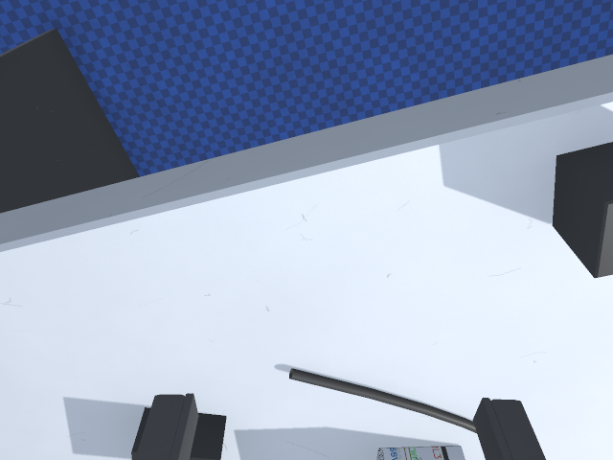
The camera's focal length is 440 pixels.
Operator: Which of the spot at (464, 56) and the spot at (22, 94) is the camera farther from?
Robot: The spot at (464, 56)
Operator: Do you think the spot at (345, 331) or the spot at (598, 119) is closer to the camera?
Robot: The spot at (598, 119)
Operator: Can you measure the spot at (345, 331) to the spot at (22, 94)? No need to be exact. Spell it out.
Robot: Sixty-six centimetres
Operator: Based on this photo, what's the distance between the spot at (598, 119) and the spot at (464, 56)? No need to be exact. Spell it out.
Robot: Seventy-four centimetres
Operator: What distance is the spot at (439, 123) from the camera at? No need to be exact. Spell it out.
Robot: Fourteen centimetres
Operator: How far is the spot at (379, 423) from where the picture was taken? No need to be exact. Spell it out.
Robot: Twenty-three centimetres
